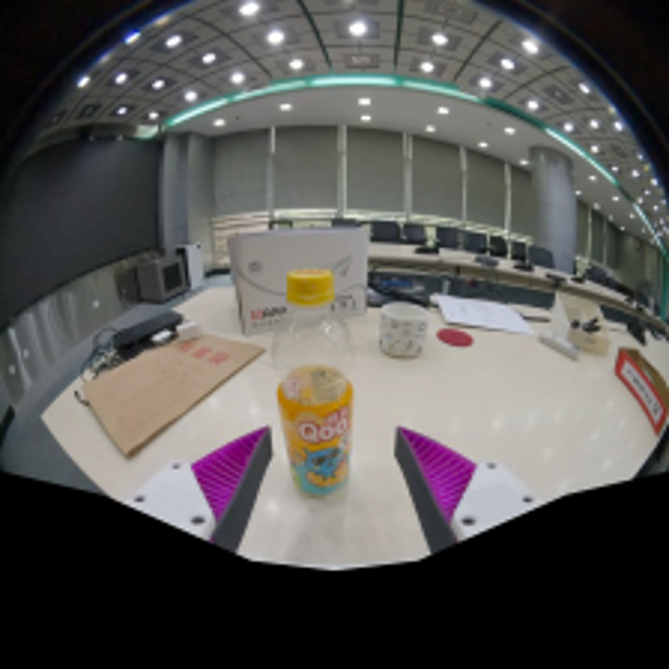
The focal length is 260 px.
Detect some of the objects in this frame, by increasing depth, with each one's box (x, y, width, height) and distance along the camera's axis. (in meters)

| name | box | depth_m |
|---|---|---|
| orange juice bottle | [272, 269, 80, 227] | 0.166 |
| brown paper envelope | [84, 334, 179, 123] | 0.322 |
| white patterned cup | [379, 302, 48, 56] | 0.453 |
| white cardboard box | [227, 227, 140, 107] | 0.516 |
| red round coaster | [436, 329, 36, 17] | 0.569 |
| white paper sheet | [439, 296, 96, 38] | 0.690 |
| black chair | [529, 245, 27, 24] | 2.696 |
| black chair | [370, 221, 33, 21] | 4.542 |
| black chair | [436, 227, 24, 21] | 4.543 |
| black chair | [403, 224, 24, 21] | 4.719 |
| black chair | [463, 230, 24, 24] | 4.782 |
| black chair | [490, 236, 18, 21] | 4.919 |
| black chair | [511, 242, 15, 21] | 5.009 |

